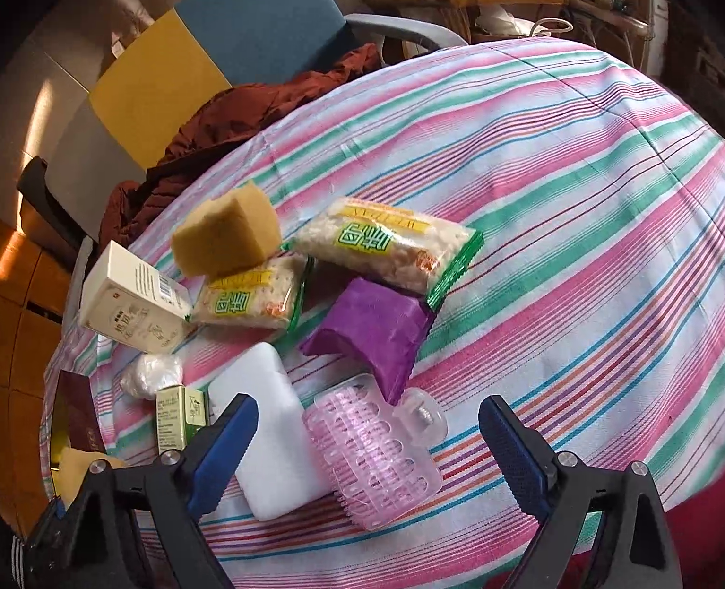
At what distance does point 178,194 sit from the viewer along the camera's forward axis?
410 mm

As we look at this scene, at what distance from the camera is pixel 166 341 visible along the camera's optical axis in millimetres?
205

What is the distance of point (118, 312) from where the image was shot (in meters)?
0.157

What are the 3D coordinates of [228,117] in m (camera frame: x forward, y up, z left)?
(0.377, 0.295, 0.218)

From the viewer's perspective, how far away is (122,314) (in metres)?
0.160

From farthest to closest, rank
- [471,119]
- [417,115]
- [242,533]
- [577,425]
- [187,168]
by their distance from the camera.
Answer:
[187,168] > [417,115] > [471,119] > [242,533] > [577,425]

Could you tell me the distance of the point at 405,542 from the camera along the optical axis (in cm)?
10.7

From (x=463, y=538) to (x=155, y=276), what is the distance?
28.0 centimetres

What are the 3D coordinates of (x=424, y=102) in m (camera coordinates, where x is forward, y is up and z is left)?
(0.236, 0.189, -0.059)

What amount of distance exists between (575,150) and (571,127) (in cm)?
3.5

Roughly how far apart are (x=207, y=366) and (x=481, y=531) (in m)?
0.214

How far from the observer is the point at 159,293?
0.192 m

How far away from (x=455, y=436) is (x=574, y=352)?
0.251 feet

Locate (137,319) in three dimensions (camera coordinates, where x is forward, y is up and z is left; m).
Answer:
(0.173, -0.016, 0.172)

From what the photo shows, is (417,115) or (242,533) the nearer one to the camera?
(242,533)

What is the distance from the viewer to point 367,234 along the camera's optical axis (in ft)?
0.524

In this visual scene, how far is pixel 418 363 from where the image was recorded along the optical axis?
0.484ft

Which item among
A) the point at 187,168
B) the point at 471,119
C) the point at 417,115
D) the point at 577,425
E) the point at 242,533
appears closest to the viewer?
the point at 577,425

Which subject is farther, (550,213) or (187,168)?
(187,168)

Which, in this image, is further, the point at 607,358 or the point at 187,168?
the point at 187,168

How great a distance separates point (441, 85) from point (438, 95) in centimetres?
2.6

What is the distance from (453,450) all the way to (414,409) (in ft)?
0.114

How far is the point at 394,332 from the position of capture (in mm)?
129
